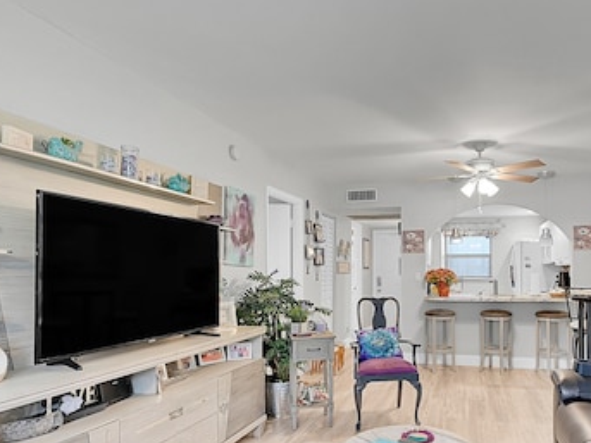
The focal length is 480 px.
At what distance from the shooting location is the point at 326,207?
22.4 ft

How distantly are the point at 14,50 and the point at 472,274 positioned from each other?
7.48 m

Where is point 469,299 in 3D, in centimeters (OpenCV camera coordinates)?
(228, 101, 590)

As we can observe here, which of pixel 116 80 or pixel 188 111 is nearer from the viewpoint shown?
pixel 116 80

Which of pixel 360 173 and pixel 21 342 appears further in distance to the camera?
pixel 360 173

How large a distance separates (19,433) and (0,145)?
3.94 feet

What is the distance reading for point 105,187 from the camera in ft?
10.1

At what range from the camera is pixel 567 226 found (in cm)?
569

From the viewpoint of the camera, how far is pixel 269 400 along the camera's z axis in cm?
403

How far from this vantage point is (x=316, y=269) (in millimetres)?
6420

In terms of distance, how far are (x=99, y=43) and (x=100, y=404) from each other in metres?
1.94

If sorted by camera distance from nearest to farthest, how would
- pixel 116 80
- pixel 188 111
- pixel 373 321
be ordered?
pixel 116 80, pixel 188 111, pixel 373 321

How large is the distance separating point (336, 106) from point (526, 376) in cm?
386

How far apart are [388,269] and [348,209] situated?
8.36ft

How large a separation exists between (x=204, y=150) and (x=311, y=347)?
1.79 meters

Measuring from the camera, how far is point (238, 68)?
321cm

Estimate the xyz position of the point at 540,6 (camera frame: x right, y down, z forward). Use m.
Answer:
(1.18, -1.03, 2.22)

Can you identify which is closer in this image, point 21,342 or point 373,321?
point 21,342

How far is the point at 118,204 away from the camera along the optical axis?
3.01 m

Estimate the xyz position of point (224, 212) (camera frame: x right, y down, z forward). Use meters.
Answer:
(-0.55, -0.05, 4.30)

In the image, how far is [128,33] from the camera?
2.87m

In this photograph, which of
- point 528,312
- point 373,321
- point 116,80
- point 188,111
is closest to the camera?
point 116,80

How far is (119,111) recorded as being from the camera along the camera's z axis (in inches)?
129
